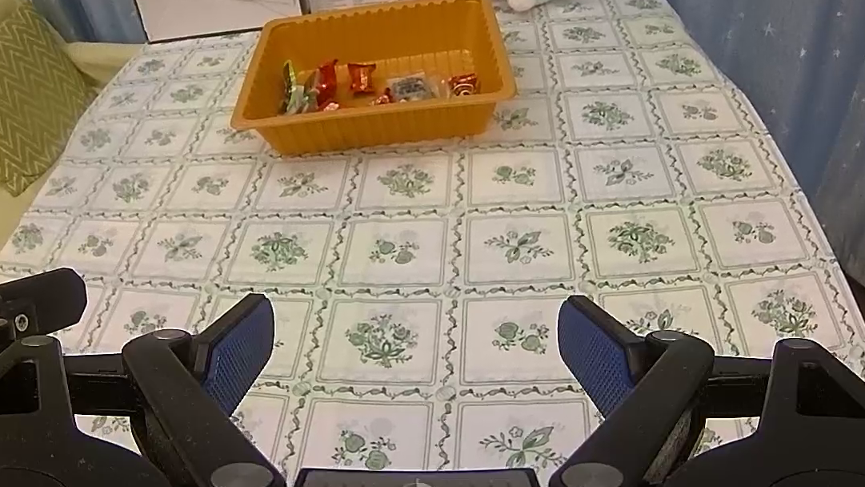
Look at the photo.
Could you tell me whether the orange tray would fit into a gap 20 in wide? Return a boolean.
True
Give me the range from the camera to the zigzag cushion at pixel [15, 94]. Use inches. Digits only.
47.5
